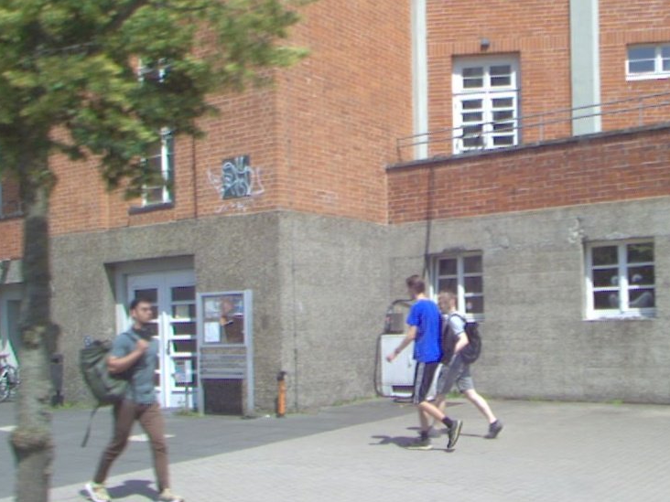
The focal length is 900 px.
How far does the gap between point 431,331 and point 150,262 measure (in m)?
7.86

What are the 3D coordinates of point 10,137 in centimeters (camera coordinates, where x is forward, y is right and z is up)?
(477, -163, 54)

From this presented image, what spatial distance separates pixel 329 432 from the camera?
11411 millimetres

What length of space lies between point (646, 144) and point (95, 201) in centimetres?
967

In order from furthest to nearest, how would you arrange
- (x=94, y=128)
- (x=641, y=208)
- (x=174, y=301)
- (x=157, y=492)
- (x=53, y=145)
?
(x=174, y=301) → (x=641, y=208) → (x=157, y=492) → (x=94, y=128) → (x=53, y=145)

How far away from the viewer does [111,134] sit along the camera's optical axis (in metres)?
4.82

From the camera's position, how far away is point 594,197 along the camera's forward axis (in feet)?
45.7

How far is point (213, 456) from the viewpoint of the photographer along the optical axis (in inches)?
387

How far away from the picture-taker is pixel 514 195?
14.8 m

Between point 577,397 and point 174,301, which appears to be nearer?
point 577,397

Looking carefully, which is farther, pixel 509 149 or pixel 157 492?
pixel 509 149

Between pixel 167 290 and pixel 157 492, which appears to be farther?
pixel 167 290

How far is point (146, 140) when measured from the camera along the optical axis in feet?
13.7

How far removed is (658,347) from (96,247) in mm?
9945

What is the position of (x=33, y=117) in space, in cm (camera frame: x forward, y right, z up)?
(389, -123, 52)

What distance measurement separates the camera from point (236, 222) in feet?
47.9

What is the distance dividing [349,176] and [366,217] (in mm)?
762

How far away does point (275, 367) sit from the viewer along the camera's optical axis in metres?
14.0

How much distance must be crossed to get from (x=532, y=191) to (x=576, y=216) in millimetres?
893

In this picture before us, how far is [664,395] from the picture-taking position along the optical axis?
13002 millimetres

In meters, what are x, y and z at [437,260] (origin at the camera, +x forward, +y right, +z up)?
(16.04, 1.87, -0.16)

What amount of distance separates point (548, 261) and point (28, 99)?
11.3 metres

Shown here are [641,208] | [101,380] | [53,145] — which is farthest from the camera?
[641,208]
